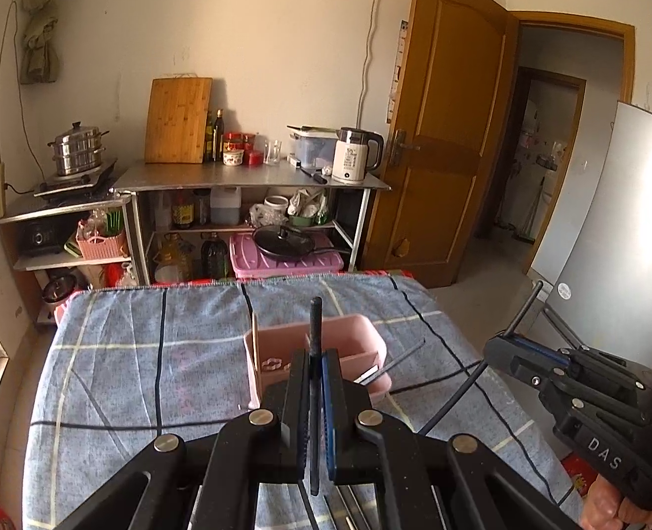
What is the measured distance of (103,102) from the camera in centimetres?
106.6

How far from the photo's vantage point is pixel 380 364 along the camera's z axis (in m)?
0.338

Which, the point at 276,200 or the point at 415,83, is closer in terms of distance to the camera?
the point at 415,83

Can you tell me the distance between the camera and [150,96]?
114.1 centimetres

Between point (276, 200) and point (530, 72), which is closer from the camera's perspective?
point (276, 200)

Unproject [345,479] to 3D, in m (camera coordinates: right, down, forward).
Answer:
(0.005, 0.054, 0.064)

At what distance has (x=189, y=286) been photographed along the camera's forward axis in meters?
0.569

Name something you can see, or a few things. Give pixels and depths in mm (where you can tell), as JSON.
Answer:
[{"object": "metal shelf", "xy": [252, 176], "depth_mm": 1251}, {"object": "wooden chopstick", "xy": [254, 343], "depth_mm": 295}, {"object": "fridge", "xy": [644, 228]}, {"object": "pink utensil holder", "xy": [272, 376]}, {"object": "black chopstick", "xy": [316, 323], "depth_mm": 134}, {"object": "kettle", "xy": [356, 154], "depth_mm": 1236}]

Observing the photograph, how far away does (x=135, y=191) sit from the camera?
0.990 meters

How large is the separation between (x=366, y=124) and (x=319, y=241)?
0.747 meters

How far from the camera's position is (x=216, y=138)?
4.458ft

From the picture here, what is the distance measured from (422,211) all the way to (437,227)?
0.606ft

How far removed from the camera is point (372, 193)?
151.9 cm

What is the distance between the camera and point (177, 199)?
1.371 metres

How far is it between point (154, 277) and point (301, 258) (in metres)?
0.749

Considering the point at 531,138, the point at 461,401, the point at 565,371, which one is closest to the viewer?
the point at 565,371

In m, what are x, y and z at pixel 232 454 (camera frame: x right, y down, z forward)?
(-0.023, 0.046, 0.062)

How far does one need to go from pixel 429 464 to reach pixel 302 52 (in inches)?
67.17
